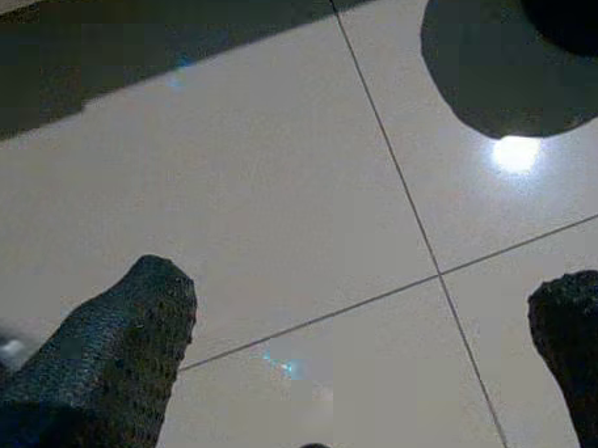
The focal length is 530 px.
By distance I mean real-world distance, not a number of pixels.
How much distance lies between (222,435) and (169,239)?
25.8 centimetres

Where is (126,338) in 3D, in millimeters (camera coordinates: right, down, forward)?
(-23, 16, 72)

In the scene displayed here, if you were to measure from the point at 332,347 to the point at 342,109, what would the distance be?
31.7cm

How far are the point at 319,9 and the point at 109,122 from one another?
12.76 inches

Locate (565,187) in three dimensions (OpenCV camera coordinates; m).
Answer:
(0.354, -0.048, 0.676)

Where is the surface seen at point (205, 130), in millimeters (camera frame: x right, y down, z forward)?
(-125, -125, 720)

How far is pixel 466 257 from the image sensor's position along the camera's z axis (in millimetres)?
668

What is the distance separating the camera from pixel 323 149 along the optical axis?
2.317 ft

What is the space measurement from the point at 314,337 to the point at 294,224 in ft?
0.486

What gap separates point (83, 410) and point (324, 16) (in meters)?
0.741

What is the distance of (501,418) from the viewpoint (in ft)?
2.054

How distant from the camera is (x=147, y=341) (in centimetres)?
7.9

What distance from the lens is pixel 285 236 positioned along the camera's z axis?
69.1cm

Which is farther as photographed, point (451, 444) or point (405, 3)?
point (405, 3)

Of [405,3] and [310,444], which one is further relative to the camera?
[405,3]

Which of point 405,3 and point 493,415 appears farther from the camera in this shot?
point 405,3

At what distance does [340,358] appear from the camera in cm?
65.3

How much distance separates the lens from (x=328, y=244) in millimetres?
685

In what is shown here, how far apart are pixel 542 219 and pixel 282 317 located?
363 mm

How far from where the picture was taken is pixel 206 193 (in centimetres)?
70.6

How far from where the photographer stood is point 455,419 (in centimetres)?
62.9
